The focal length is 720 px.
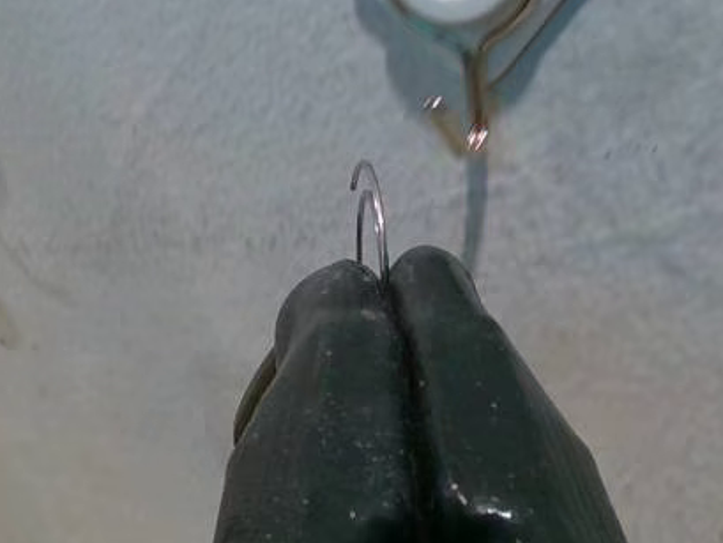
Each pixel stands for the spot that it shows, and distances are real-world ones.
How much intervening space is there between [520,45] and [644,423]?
0.08 m

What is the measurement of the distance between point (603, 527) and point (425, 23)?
0.10 metres

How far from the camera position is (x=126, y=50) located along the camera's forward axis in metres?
0.20

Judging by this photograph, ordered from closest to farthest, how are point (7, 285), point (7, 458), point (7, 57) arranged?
point (7, 57)
point (7, 285)
point (7, 458)

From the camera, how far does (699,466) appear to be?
151mm

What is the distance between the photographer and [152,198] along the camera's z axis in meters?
0.22

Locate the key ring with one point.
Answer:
(372,218)

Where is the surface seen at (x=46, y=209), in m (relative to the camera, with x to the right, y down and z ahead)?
(-0.112, -0.022, 0.251)

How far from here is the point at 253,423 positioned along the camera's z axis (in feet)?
0.22

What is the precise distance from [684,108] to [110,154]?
0.16 meters

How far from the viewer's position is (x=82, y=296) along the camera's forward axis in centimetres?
26.0

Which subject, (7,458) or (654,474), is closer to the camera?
(654,474)

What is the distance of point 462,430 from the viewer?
6.3cm

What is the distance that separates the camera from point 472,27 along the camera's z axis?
13.0 centimetres

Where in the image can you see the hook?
(472,107)

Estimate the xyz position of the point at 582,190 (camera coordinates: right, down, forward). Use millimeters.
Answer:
(43, -16, 141)

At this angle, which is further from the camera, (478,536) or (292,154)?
(292,154)

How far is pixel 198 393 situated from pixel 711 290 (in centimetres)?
16.5

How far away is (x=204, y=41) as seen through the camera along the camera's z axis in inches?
7.02
